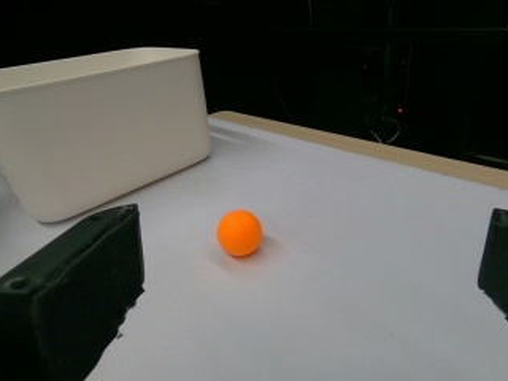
- camera range to the bin seen at column 89, row 126 (cm): 36.4
- camera range to the ball seen at column 238, row 232 (cm): 28.8
- point-to-point distance the bin seen at column 89, row 126–the ball seen at column 238, row 232 (cm): 21.0
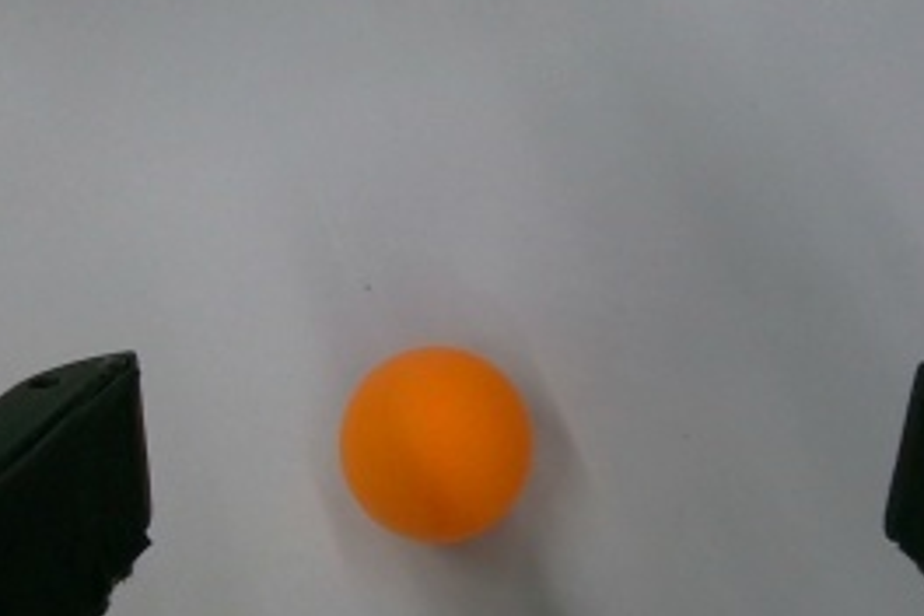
- camera range to the ball seen at column 435, row 442 (cm): 14.2
